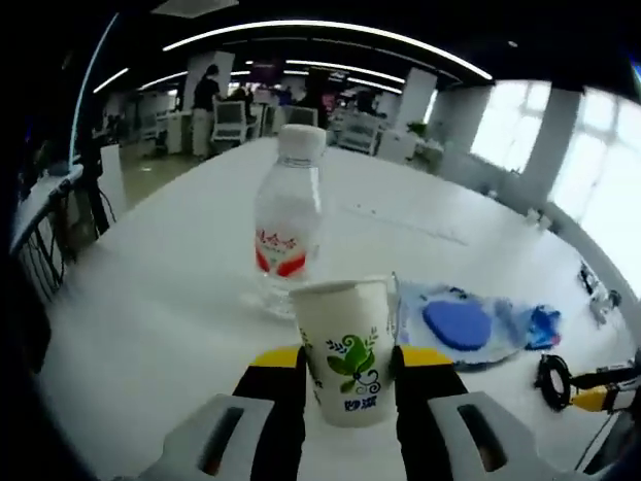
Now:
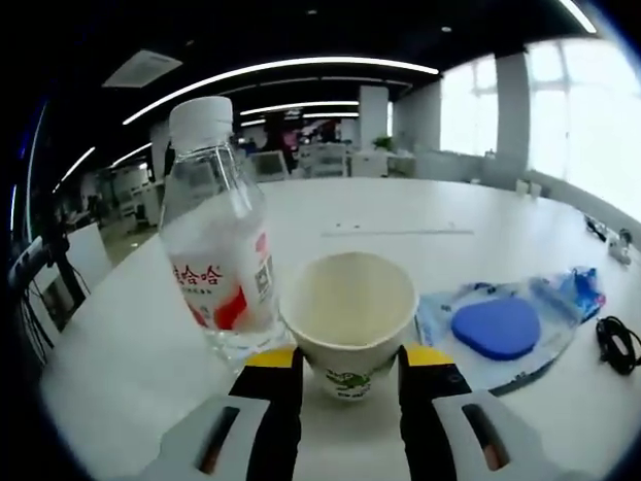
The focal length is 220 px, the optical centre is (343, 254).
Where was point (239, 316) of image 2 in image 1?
[296, 270]
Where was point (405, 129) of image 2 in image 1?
[442, 121]
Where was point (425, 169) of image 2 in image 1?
[449, 165]
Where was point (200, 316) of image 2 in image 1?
[266, 264]
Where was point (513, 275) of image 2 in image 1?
[489, 292]
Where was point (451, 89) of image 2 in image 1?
[499, 99]
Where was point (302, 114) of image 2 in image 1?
[346, 78]
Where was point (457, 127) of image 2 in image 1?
[493, 136]
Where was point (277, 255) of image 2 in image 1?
hidden
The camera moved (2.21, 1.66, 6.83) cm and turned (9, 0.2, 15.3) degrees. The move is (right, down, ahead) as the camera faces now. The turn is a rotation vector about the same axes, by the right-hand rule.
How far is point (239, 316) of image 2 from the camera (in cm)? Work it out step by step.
Same point in image 1: (296, 270)
Lens distortion: too large to triangulate
Depth by eye ≈ 9.6 cm
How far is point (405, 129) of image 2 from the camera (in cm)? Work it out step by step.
Same point in image 1: (442, 121)
Lens distortion: too large to triangulate
Depth by eye ≈ 489.3 cm
